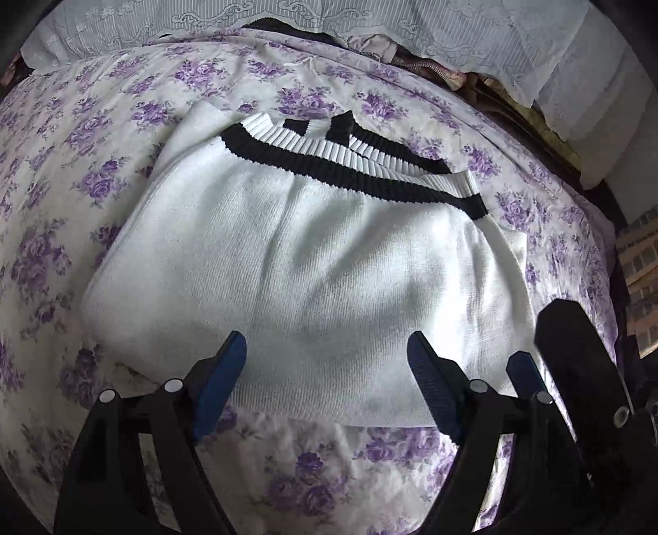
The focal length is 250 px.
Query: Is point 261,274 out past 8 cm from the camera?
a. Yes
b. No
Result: a.
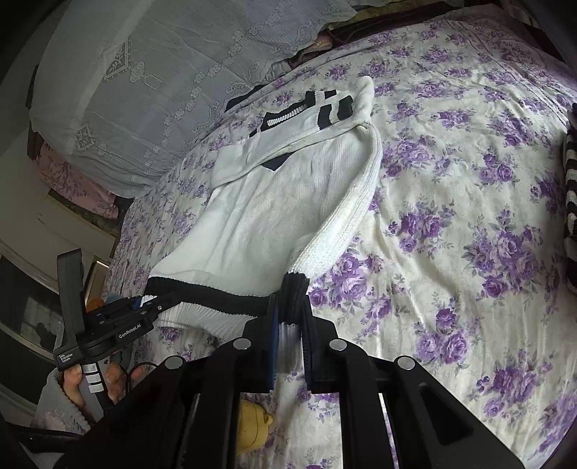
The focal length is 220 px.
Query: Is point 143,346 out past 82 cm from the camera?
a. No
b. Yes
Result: a.
